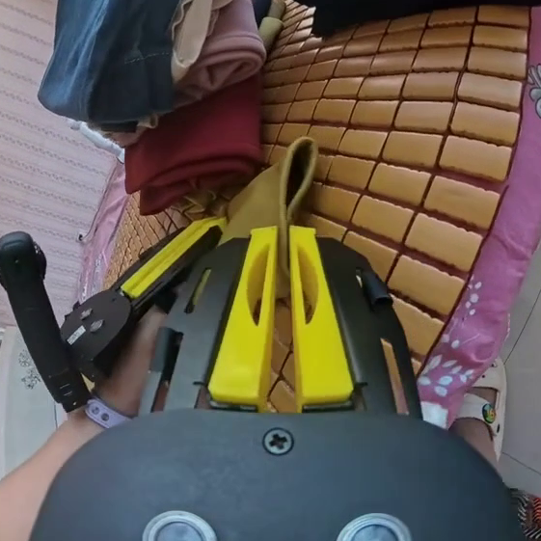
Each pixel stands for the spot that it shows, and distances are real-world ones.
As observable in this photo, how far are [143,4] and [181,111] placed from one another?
5.89 inches

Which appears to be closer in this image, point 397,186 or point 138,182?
point 397,186

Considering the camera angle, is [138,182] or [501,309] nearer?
[501,309]

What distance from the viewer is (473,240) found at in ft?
0.47

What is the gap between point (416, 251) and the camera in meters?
0.17

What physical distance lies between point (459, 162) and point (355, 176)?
0.09 metres

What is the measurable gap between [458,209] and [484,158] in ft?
0.14

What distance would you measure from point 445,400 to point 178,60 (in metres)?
0.41

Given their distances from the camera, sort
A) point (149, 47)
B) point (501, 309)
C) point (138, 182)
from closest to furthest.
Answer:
point (501, 309) < point (149, 47) < point (138, 182)

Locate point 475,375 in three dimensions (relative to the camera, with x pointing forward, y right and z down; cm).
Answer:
(17.2, 16.1, 9.1)

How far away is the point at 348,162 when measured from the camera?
226mm

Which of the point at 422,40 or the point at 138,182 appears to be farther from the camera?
the point at 138,182

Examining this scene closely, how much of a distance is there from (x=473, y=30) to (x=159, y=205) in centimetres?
49.5

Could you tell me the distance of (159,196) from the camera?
419 mm

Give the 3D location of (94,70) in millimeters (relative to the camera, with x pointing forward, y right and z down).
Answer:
(195, -187, -197)

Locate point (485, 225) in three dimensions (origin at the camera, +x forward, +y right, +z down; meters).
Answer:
(0.139, 0.138, -0.024)

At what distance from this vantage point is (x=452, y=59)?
0.481ft

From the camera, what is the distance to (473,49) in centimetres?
13.2

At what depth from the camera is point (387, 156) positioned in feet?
0.64

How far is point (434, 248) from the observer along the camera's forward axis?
0.16 m

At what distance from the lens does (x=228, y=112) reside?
0.30 m

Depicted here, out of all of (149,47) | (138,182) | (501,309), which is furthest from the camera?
(138,182)

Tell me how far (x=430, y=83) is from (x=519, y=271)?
0.17 metres
